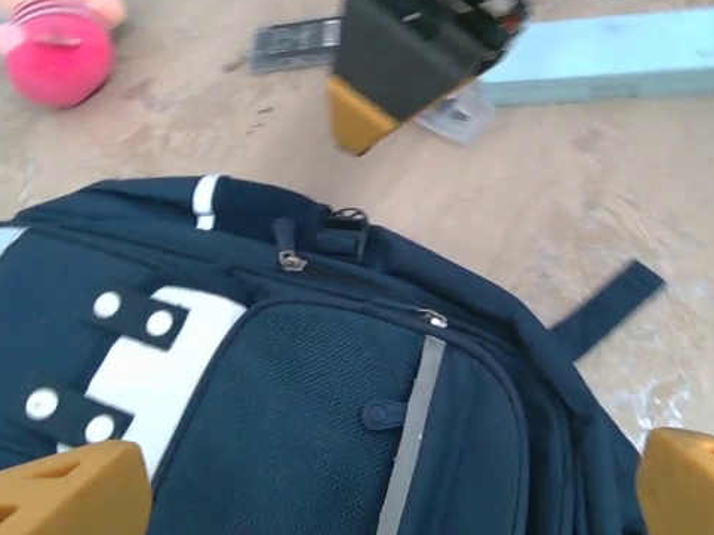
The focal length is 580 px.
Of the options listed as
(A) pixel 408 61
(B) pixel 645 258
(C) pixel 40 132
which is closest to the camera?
(A) pixel 408 61

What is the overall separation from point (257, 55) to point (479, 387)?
1.235ft

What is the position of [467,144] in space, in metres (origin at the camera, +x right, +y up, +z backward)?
(0.081, 0.090, -0.419)

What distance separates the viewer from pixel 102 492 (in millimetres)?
84

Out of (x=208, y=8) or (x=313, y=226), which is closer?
(x=313, y=226)

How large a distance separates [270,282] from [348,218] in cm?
6.0

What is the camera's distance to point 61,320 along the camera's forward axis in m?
0.329

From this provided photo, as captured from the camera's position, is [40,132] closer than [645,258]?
No

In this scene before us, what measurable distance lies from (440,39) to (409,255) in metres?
0.118

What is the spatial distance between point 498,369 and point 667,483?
0.169 m

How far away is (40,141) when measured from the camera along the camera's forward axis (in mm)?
514

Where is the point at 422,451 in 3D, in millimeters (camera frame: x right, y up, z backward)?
(28, -77, -246)

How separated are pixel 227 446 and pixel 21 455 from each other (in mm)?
108

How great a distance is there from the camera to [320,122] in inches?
18.13

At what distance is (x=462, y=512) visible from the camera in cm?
23.1

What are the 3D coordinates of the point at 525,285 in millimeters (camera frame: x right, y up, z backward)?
(104, -11, -354)

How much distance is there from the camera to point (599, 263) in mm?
351

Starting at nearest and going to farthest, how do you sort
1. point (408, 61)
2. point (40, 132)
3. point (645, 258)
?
point (408, 61)
point (645, 258)
point (40, 132)

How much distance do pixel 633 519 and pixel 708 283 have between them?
168 mm

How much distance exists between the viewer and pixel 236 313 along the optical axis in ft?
1.018

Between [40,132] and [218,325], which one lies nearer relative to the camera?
[218,325]

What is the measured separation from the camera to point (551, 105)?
0.423 m

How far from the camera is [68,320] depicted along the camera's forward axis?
32.9 cm
